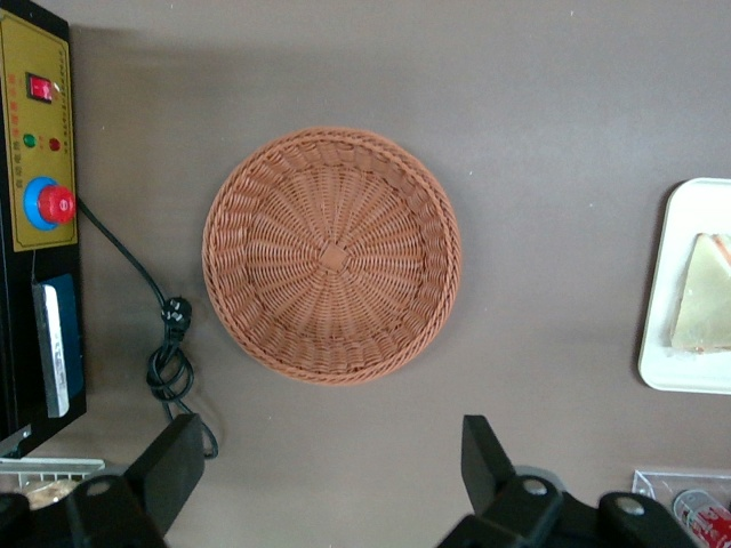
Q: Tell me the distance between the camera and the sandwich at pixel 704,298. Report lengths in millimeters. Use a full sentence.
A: Measured from the camera, the sandwich at pixel 704,298 is 538 mm away.
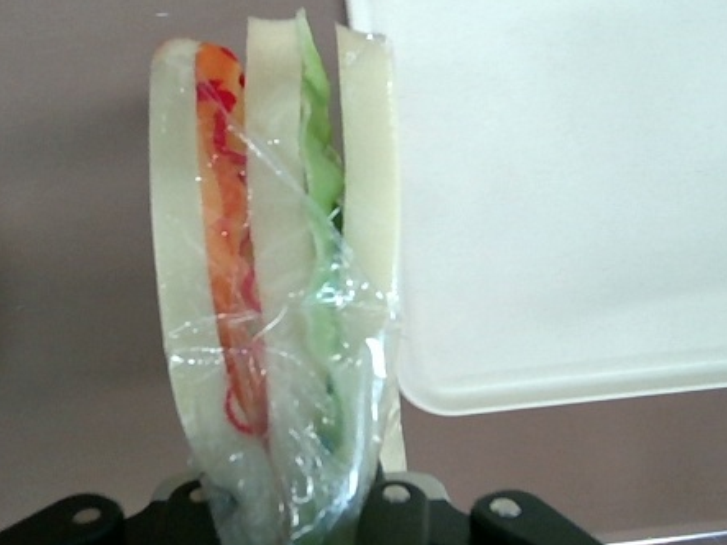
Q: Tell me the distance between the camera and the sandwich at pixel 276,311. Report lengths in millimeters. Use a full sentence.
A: Measured from the camera, the sandwich at pixel 276,311 is 104 mm away.
